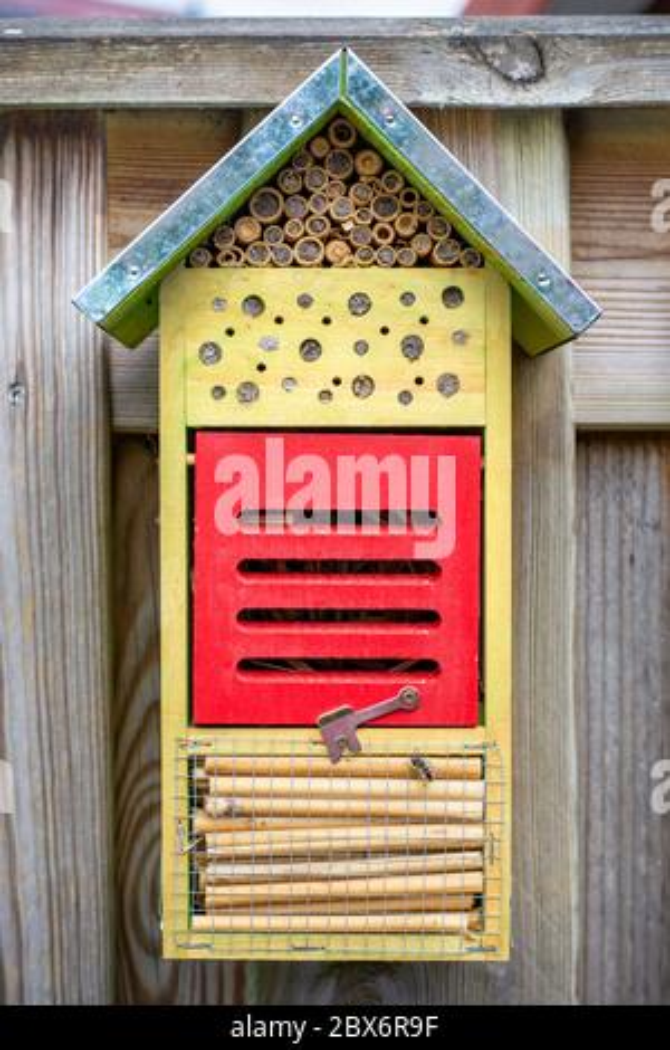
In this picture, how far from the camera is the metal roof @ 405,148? Depth: 72.6 centimetres.
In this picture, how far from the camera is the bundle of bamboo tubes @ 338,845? Depth: 74.6 centimetres.
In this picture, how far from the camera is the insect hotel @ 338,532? Depth: 74.7 centimetres.
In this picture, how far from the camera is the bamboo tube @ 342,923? Depth: 75.0 centimetres.
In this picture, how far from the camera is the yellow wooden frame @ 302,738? Depth: 74.7 centimetres.
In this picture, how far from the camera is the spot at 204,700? Depth: 74.6 centimetres.
